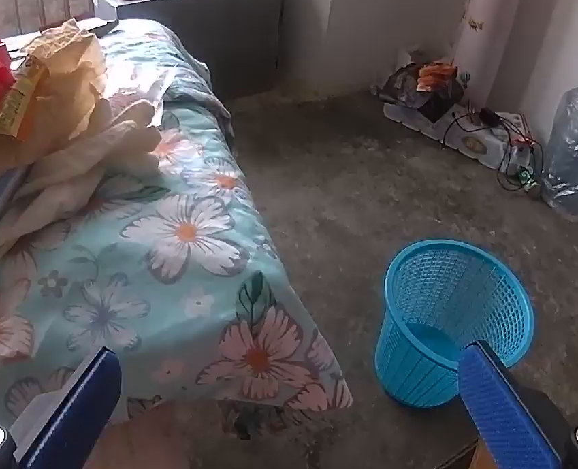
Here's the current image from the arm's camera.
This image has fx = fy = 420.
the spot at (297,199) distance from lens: 1085 mm
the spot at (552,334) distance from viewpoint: 830 mm
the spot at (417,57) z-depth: 1548 mm
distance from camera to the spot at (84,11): 2028 mm
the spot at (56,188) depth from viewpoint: 253 mm
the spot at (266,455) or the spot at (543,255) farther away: The spot at (543,255)
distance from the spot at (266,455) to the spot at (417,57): 1533 mm
